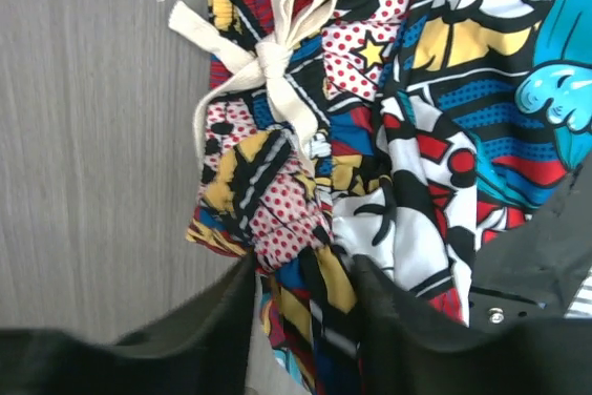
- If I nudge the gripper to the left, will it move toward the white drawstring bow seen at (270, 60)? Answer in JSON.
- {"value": true}
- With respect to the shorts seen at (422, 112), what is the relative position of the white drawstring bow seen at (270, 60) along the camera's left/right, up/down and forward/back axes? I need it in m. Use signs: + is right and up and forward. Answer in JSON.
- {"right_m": -0.077, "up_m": 0.025, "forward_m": -0.004}
